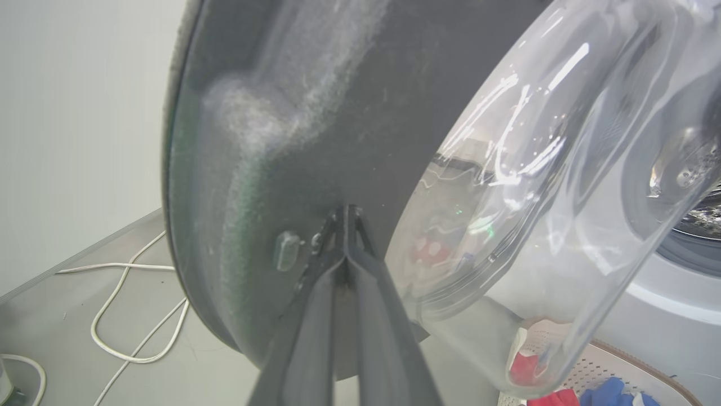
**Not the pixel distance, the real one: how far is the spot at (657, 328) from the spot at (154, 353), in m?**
0.928

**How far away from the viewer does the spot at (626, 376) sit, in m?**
0.443

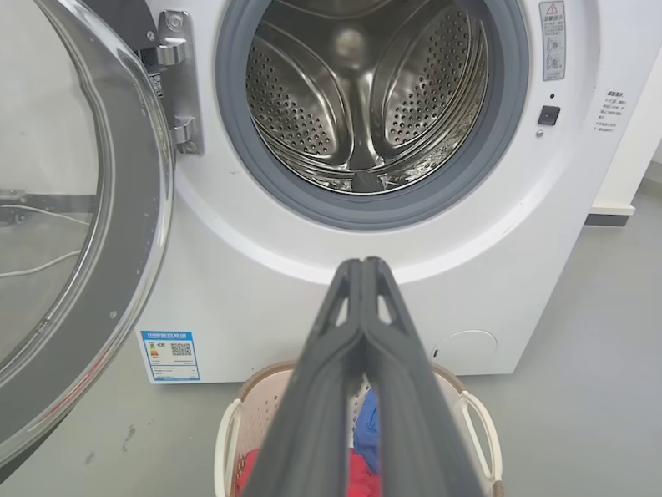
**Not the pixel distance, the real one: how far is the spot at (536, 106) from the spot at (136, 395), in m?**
0.709

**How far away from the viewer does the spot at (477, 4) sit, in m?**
0.399

